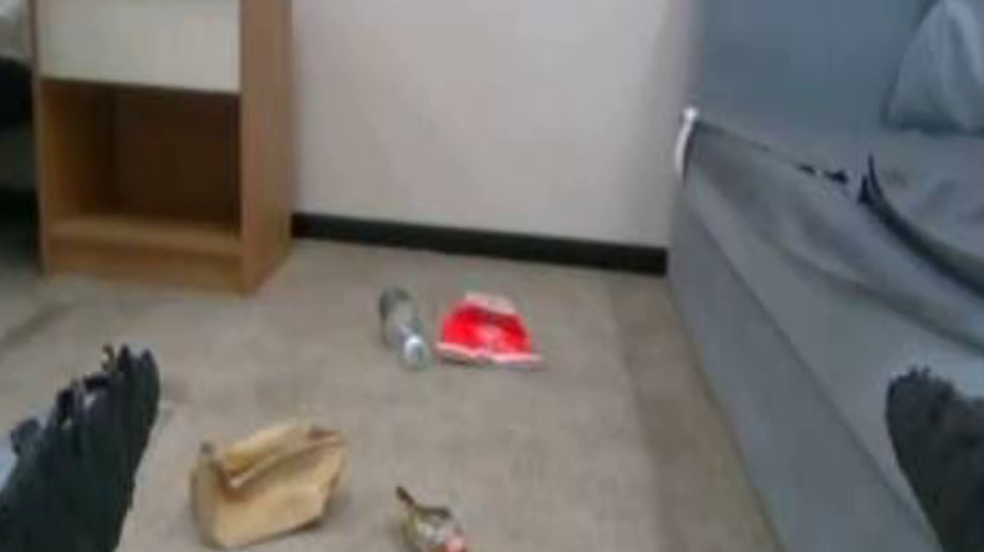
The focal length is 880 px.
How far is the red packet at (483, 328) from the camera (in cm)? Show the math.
Real size ≈ 14.4 cm
Edges: (439, 325), (527, 331)
Size in pixels = √((527 - 439)² + (331 - 325)²) = 88 px
Depth = focal length × real size / size in pixels = 880 × 14.4 / 88 = 144.0 cm
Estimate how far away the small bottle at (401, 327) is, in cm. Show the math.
Real size ≈ 13.7 cm
Edges: (388, 289), (416, 369)
Size in pixels = √((416 - 388)² + (369 - 289)²) = 85 px
Depth = focal length × real size / size in pixels = 880 × 13.7 / 85 = 141.8 cm
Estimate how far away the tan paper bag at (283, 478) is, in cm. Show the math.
Real size ≈ 16.7 cm
Edges: (192, 504), (343, 462)
Size in pixels = √((343 - 192)² + (504 - 462)²) = 157 px
Depth = focal length × real size / size in pixels = 880 × 16.7 / 157 = 93.6 cm
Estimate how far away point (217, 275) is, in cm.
161.7
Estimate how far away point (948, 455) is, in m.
0.107
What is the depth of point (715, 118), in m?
1.399
